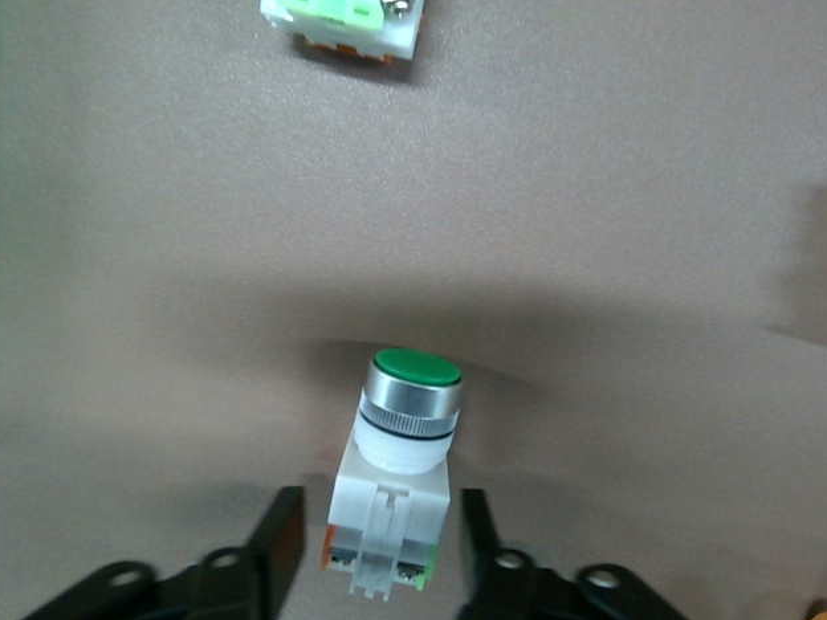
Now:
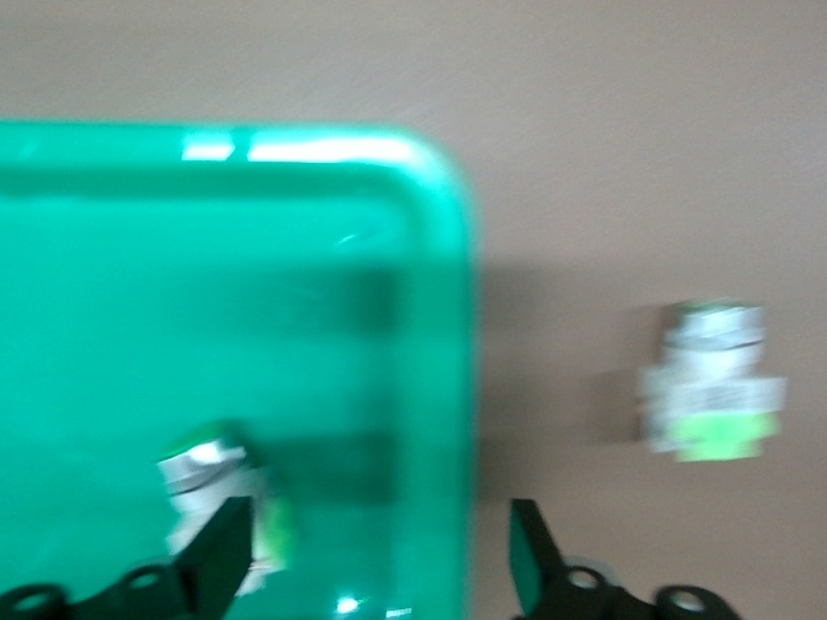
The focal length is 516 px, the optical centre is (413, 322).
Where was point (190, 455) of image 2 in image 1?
moved
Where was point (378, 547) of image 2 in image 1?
out of view
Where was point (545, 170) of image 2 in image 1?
out of view
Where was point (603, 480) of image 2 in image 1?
[207, 112]
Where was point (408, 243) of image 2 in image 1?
out of view
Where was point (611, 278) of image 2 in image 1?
out of view
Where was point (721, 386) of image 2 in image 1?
out of view
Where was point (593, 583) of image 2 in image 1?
on the gripper
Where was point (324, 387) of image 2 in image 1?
out of view
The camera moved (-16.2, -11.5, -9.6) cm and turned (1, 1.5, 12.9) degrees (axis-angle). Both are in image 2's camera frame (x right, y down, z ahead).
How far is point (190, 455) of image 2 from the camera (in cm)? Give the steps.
In image 1: it moved, so can't triangulate
Depth ≈ 20.4 cm
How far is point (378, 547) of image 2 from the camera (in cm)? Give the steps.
In image 1: out of view, so can't triangulate
Depth ≈ 23.6 cm
